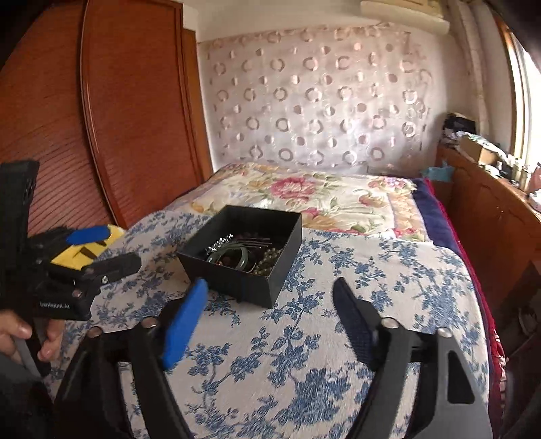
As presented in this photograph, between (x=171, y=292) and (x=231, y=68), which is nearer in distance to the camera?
(x=171, y=292)

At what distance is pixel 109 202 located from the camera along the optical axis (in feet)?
2.475

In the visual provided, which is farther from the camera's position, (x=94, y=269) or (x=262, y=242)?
(x=262, y=242)

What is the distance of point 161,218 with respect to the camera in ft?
1.459

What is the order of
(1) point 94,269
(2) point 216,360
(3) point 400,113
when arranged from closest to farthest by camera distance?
(1) point 94,269 → (2) point 216,360 → (3) point 400,113

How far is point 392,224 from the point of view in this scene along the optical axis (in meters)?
0.807

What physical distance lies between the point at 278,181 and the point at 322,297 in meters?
1.130

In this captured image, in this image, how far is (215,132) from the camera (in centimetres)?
216.1

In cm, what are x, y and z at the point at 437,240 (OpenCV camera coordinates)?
(71.5, 5.5, 67.4)

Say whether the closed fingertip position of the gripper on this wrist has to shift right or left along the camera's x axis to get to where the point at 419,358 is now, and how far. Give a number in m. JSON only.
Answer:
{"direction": "right", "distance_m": 0.057}

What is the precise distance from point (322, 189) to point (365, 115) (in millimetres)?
1115

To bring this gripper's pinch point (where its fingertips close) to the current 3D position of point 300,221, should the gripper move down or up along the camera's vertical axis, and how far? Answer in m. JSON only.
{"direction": "up", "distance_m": 0.045}

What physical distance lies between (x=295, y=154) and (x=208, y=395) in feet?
7.008

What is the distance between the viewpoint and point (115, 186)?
77.7 cm

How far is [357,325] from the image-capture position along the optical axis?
0.075m

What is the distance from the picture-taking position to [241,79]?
1.731 m

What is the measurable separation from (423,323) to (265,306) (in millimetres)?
195

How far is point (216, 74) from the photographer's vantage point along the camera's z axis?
5.745 ft

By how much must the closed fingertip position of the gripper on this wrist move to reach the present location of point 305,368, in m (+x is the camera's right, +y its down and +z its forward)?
(0.034, 0.100, 0.038)

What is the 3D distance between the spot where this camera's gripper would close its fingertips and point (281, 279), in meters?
0.118

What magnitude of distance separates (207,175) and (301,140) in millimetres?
1030

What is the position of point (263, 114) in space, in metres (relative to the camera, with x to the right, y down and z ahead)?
(-0.060, -1.157, 1.902)

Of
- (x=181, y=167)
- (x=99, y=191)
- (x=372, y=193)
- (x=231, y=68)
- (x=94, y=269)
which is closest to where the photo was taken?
(x=94, y=269)

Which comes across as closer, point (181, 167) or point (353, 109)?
point (181, 167)

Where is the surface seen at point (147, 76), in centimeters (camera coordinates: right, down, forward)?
(-66.3, -82.7, 76.3)

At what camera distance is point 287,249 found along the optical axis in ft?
0.811

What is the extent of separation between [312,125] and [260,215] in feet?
6.066
